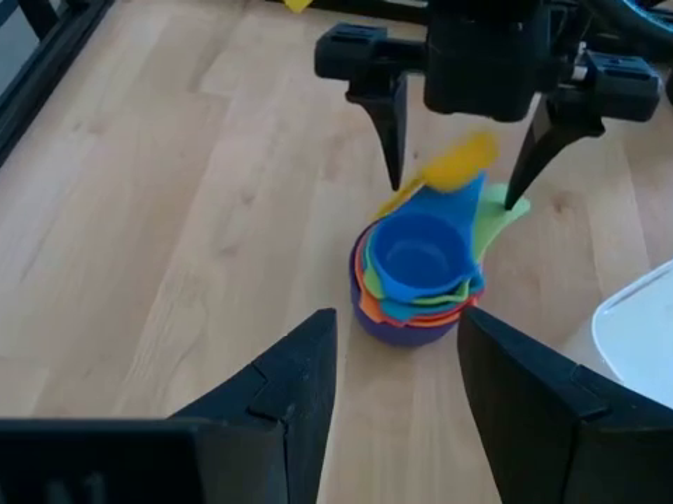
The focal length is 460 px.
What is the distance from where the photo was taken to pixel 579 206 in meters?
0.375

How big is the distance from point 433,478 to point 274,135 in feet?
0.967

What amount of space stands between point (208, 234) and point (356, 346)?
0.460ft

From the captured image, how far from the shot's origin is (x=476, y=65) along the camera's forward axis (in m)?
0.183

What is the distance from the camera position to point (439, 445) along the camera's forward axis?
27.7 centimetres

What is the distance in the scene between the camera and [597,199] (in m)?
0.380

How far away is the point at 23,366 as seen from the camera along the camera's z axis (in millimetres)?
292

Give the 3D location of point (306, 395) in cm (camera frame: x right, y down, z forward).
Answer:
(-0.5, 2.2, 7.0)

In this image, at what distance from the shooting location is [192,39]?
458 millimetres

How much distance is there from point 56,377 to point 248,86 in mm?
288

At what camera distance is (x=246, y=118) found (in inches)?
16.09

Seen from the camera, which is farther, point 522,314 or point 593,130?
point 522,314

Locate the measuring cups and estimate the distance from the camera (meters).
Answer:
(418, 273), 0.278 meters

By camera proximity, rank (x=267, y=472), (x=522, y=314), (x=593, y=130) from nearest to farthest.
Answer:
(x=267, y=472) < (x=593, y=130) < (x=522, y=314)

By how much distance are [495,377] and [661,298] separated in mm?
308

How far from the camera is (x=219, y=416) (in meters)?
0.060

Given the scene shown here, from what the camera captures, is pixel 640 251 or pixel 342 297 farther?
pixel 640 251

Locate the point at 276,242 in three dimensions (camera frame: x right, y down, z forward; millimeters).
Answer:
(-44, -7, 346)
